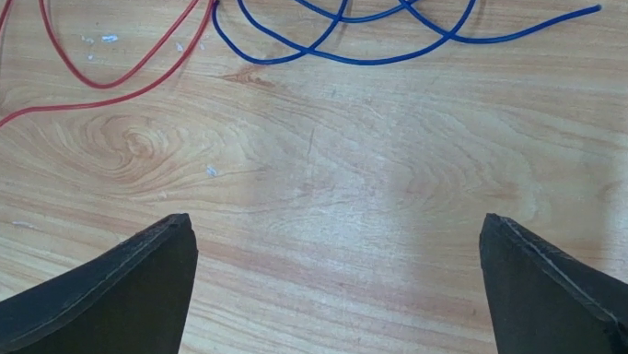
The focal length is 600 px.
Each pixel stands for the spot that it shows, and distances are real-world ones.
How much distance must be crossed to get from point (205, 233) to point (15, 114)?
0.120 m

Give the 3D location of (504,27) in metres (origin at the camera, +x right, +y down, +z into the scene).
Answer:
(0.067, -0.053, 0.205)

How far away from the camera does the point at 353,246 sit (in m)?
0.231

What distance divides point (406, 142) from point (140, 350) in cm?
13.6

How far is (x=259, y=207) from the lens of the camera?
0.246 meters

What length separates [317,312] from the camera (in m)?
0.239

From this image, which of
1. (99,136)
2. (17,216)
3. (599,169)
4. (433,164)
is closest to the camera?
(599,169)

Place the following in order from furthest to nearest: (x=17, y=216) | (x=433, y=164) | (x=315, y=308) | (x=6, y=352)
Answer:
(x=17, y=216) → (x=315, y=308) → (x=433, y=164) → (x=6, y=352)

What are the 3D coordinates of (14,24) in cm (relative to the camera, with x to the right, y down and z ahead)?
(-14.6, -7.4, 29.2)

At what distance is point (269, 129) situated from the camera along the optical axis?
0.795ft

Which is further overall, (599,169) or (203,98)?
(203,98)

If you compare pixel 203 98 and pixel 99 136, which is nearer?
pixel 203 98

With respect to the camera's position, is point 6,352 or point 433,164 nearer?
point 6,352

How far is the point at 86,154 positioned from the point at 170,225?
0.534ft

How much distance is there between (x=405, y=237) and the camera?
223mm

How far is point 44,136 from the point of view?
0.946 feet

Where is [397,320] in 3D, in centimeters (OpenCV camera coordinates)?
(3.2, 5.4, 22.6)

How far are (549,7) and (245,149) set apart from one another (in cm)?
12.8

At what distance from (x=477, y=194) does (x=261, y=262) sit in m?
0.092

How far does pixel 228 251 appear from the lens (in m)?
0.253

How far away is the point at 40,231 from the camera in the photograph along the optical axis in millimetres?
293

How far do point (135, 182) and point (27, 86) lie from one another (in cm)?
7.8

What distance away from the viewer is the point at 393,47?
0.221m
